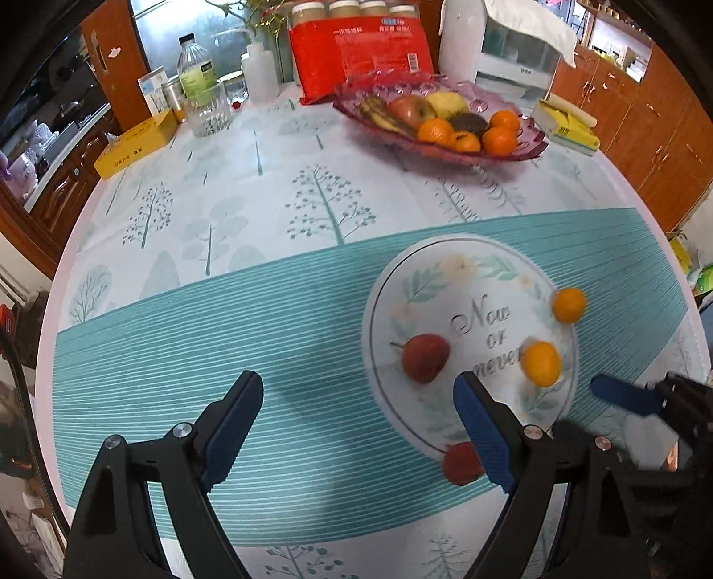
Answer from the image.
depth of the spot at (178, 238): 9.9 inches
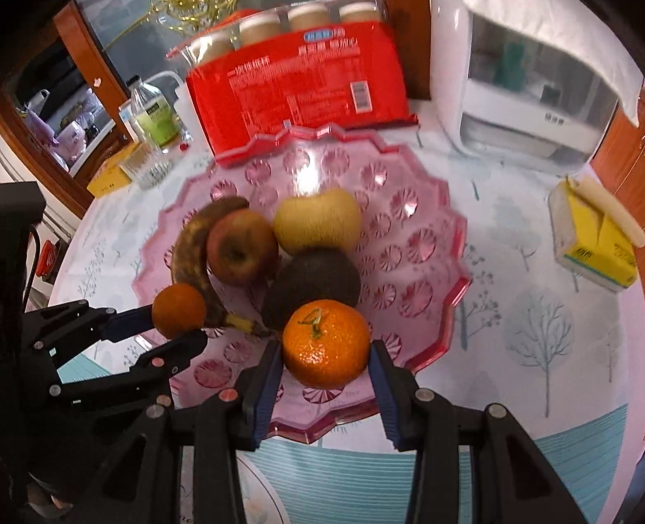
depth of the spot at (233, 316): 7.8 inches
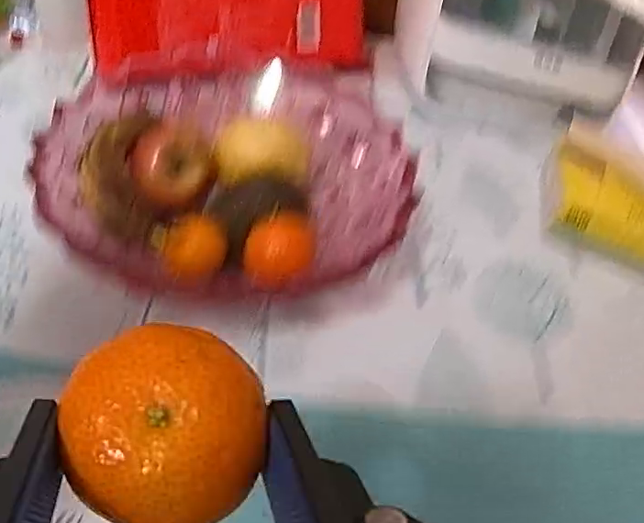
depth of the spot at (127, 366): 4.1 inches
